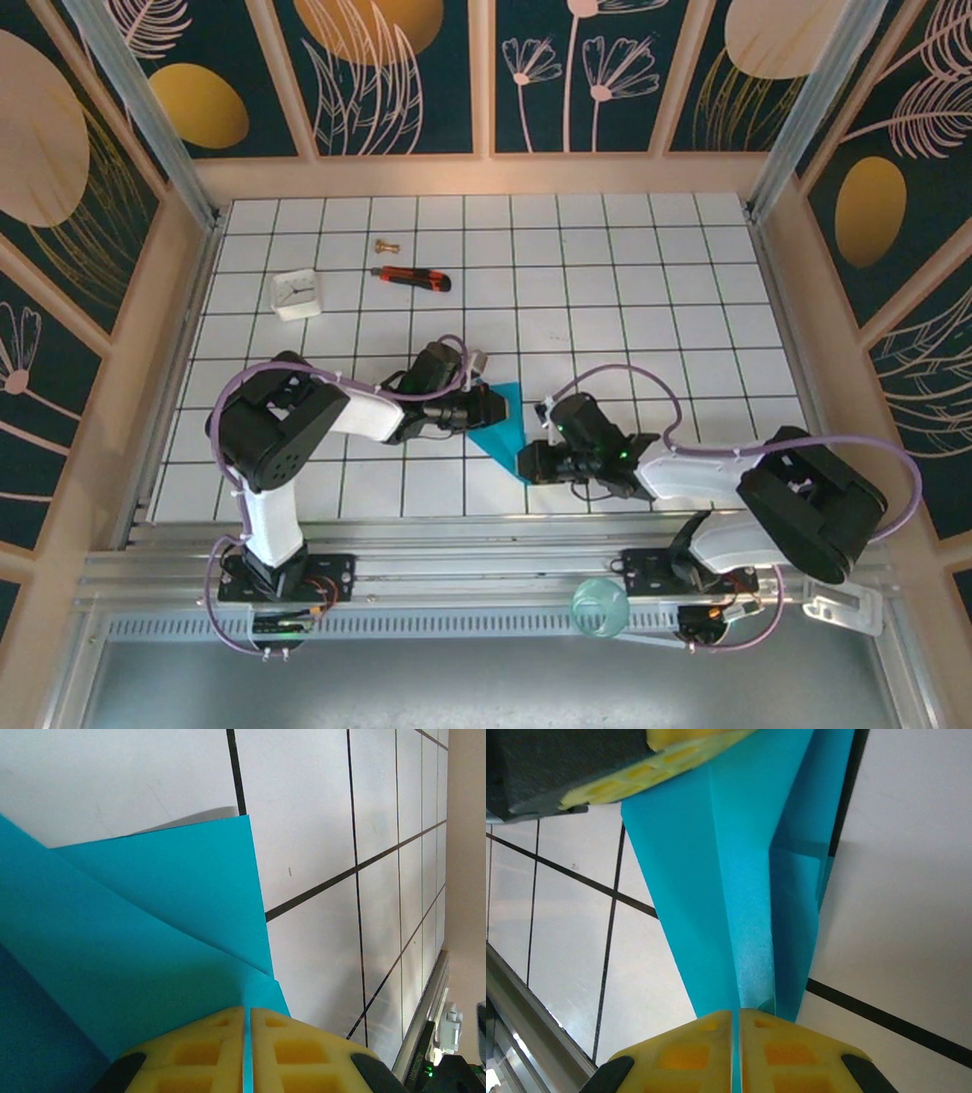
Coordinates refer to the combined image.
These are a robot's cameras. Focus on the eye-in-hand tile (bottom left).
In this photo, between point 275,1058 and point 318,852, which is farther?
point 318,852

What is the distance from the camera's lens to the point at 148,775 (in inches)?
2.90

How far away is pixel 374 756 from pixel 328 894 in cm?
11.4

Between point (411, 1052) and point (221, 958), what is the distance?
0.355 meters

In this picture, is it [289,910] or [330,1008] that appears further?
[330,1008]

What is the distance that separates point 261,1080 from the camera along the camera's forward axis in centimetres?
5.7

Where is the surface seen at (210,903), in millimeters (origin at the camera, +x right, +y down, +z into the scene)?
(-9, -3, 89)

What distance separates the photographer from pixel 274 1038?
7.1cm

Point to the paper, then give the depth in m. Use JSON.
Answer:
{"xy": [151, 941], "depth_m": 0.071}

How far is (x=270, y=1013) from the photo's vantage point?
0.277ft

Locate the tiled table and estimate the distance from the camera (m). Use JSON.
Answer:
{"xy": [319, 820], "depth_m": 0.143}

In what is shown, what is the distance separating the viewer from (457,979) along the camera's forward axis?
0.580 metres

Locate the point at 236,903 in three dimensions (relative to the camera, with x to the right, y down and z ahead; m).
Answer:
(-0.002, -0.003, 0.097)

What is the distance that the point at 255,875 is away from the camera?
104mm

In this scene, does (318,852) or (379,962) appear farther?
(379,962)

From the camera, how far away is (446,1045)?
0.477 m

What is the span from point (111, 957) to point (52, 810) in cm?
3.2

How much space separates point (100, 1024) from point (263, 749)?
101mm

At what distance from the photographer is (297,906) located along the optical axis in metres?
0.131
